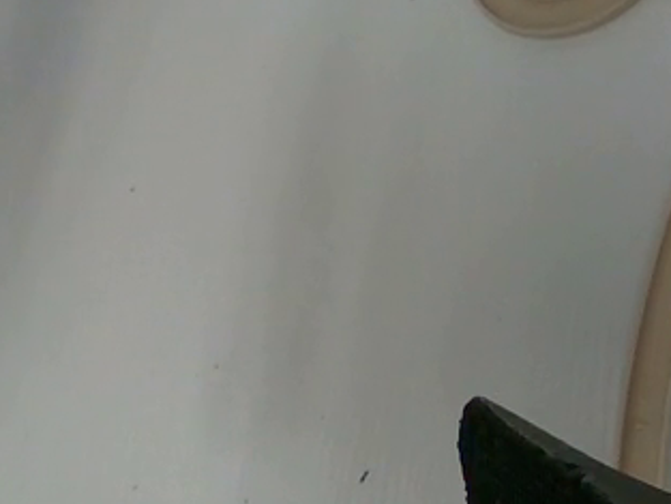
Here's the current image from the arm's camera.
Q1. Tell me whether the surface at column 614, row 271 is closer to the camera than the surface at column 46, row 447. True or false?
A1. True

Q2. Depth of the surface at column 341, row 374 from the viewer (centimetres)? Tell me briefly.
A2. 36.0 centimeters or so.

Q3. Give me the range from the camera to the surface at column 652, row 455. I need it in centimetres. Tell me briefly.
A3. 30.1 centimeters.

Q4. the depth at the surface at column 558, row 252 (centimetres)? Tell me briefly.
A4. Depth: 33.1 centimeters.

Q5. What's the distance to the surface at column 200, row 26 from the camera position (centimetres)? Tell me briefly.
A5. About 43.7 centimeters.

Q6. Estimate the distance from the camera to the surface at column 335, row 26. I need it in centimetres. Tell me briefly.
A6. Roughly 39.8 centimeters.

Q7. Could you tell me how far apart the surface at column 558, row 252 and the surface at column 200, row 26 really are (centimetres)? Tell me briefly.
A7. I get 22.0 centimeters.

